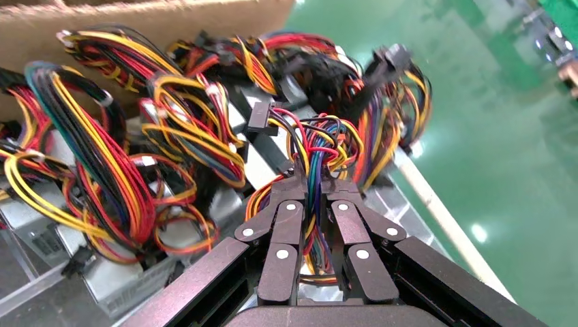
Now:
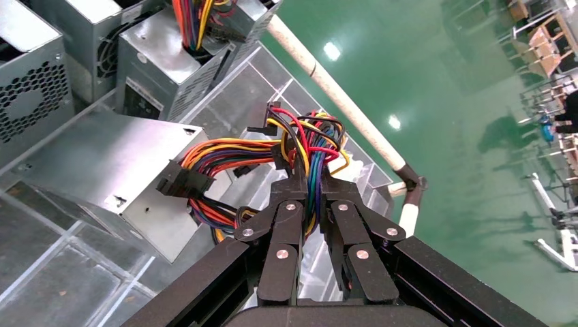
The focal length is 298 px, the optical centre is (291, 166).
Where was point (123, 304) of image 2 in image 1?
out of view
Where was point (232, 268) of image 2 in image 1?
on the gripper
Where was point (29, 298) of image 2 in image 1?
out of view
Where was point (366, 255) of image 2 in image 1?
on the gripper
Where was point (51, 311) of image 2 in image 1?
out of view
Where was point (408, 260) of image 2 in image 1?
on the gripper
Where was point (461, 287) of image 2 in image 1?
on the gripper
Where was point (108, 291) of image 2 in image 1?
out of view
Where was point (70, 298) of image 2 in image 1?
out of view
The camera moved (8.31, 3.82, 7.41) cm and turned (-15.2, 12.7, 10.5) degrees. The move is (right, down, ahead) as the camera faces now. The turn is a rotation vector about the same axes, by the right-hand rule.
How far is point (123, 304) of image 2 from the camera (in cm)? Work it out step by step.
In image 1: out of view, so can't triangulate
Depth by eye ≈ 31.2 cm
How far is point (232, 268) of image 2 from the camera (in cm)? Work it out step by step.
In image 1: it moves with the camera, so can't triangulate
Depth by eye ≈ 8.9 cm
